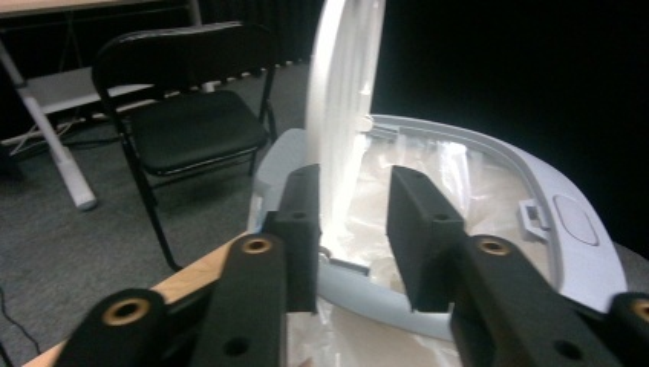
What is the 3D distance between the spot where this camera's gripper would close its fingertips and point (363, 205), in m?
0.223

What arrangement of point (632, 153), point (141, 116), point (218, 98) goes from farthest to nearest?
point (218, 98)
point (141, 116)
point (632, 153)

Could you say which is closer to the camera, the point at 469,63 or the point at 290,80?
the point at 469,63

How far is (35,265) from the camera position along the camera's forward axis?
1.130m

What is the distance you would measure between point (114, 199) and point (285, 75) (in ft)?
4.468

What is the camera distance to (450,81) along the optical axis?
1.113 metres

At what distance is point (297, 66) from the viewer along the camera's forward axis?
2398mm

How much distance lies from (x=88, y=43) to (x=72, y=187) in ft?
2.193

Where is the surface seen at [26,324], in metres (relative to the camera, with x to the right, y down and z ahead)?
(-0.882, 0.418, 0.979)

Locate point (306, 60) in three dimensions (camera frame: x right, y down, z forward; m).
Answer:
(-0.130, -0.910, 2.443)

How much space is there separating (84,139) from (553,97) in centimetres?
200.6

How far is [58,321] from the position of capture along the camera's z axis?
3.239 ft

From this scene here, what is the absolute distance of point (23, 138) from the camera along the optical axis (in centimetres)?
158.5

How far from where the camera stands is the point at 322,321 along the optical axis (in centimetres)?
16.2

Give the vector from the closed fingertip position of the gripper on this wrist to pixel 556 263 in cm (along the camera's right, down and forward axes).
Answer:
(11.7, 3.6, 6.6)

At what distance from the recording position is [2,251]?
1166 millimetres

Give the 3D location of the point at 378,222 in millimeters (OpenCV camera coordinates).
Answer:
(55, 39, 335)

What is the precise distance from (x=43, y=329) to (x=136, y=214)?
0.472 metres

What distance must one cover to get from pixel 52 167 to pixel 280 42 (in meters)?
1.462

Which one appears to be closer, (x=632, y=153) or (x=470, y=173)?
(x=470, y=173)

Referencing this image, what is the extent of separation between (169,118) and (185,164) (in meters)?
0.235

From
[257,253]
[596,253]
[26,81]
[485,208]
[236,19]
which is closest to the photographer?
[257,253]

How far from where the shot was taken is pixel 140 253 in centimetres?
118.5

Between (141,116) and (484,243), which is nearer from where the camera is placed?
(484,243)

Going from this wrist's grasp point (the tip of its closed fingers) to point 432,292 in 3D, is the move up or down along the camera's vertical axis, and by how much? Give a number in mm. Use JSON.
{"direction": "down", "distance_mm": 20}

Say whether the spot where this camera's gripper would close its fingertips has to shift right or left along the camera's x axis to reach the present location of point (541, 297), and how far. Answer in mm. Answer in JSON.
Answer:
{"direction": "right", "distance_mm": 29}

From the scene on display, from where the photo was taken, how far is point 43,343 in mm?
941
